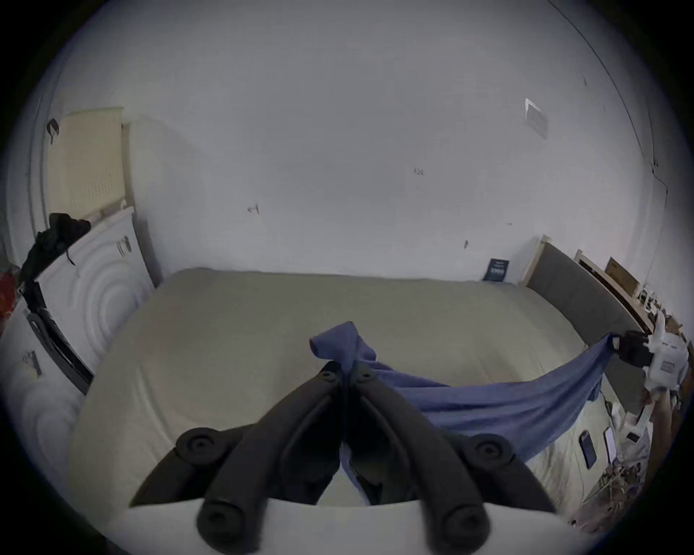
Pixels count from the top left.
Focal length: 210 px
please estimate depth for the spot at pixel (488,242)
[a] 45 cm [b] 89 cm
[b]
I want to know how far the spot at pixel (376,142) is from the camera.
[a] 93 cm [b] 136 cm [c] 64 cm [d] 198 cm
[c]
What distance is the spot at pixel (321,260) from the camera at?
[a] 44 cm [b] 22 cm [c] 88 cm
[c]
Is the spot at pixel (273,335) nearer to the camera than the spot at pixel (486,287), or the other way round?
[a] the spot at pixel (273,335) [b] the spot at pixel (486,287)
[a]
